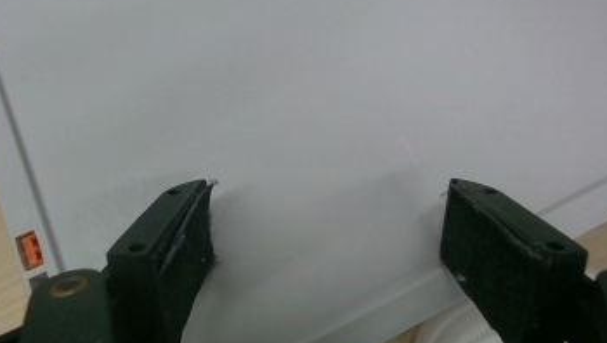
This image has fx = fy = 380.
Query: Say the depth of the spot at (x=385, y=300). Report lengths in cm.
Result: 10.6
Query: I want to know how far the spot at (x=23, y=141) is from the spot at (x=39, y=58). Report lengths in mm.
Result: 32
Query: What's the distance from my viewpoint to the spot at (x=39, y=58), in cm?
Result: 12.7
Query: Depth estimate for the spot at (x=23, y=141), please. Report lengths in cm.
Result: 11.5
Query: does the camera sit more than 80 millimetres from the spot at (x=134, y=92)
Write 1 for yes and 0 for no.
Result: 1
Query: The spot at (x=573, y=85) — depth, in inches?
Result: 5.3
